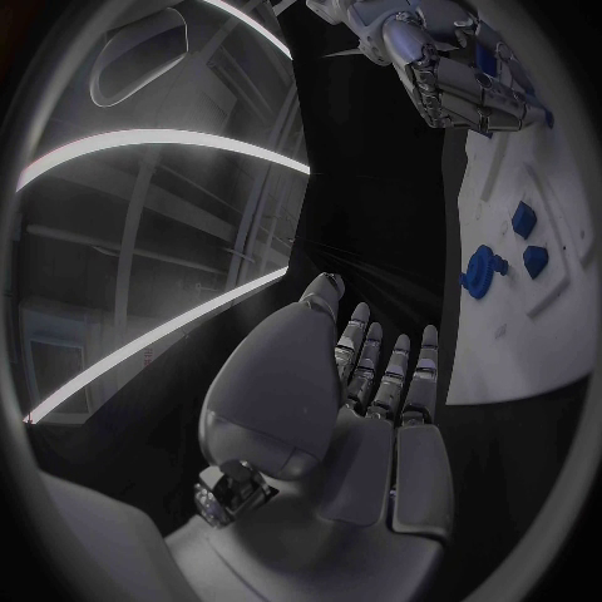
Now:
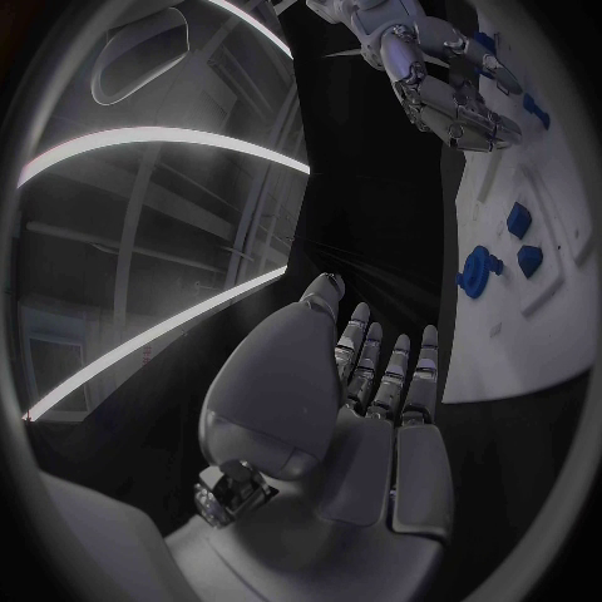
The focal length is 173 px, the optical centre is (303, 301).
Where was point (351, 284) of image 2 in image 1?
[352, 283]
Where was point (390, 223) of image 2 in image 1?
[391, 223]
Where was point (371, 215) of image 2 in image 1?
[372, 215]
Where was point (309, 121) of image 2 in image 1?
[309, 121]
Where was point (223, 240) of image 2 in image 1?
[224, 241]
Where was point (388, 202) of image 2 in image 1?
[388, 202]
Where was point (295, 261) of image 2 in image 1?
[295, 262]
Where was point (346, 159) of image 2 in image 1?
[347, 159]
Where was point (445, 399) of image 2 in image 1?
[449, 401]
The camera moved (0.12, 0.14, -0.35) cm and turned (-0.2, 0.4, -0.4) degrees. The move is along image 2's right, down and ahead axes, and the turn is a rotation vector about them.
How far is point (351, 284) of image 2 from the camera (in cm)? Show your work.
Match in image 1: (352, 283)
Lens distortion: small
With the camera's turn undone = (352, 283) rotated by (0.2, -0.4, 0.4) degrees = (351, 283)
Shift in y = 283 − 284 = -1 px, too small to triangulate
Depth ≈ 112.6 cm
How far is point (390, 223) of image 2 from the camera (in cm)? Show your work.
Match in image 1: (391, 223)
Lens distortion: too large to triangulate
Depth ≈ 104.2 cm
